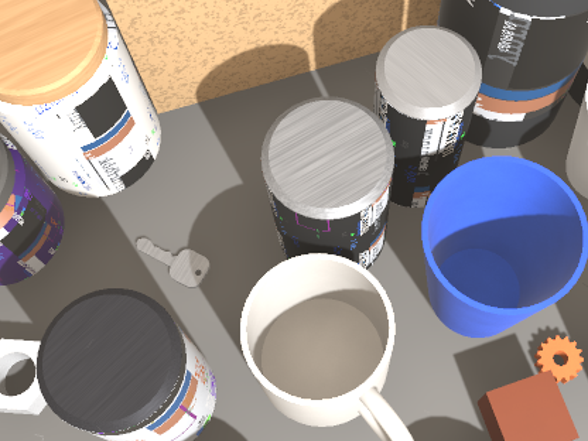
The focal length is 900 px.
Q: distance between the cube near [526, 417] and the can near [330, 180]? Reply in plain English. Best guess: 168 mm.
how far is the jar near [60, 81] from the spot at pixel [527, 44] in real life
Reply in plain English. Straight line: 232 mm.
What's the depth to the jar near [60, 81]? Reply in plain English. Close to 445 mm.
